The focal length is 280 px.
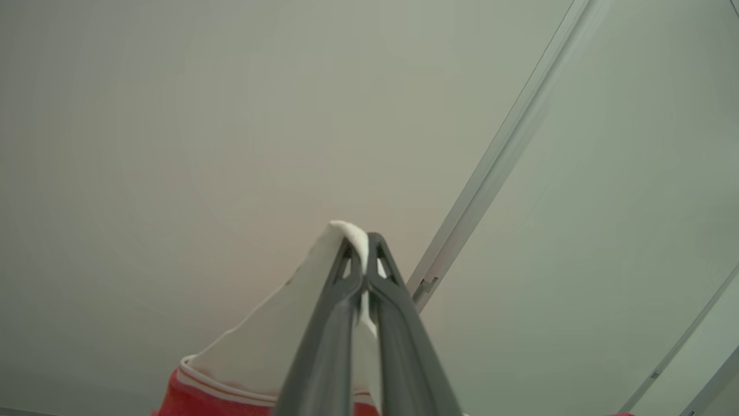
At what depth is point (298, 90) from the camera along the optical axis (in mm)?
344

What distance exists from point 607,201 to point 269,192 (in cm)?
64.8

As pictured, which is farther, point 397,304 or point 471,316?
point 471,316

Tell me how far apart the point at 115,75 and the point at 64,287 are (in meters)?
0.265

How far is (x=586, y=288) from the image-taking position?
0.686 meters

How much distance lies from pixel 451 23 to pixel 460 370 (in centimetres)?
67.9

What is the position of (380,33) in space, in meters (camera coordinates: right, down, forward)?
(0.013, -0.237, 0.351)

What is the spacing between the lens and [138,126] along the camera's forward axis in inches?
11.93

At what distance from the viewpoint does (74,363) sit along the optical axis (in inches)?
14.36

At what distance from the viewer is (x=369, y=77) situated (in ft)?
1.201

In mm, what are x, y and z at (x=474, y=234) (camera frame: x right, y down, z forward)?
(193, 26, 526)

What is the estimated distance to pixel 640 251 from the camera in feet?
1.981

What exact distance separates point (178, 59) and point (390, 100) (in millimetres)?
251

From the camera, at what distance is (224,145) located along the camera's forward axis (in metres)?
0.338

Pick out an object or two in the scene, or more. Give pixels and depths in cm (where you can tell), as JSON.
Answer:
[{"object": "garment", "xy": [271, 347]}, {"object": "grey metal rail", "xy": [508, 145], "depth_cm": 47.9}]

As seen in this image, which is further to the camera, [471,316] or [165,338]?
[471,316]

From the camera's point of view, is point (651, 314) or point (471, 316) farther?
point (651, 314)

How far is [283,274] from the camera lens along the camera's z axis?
1.388ft
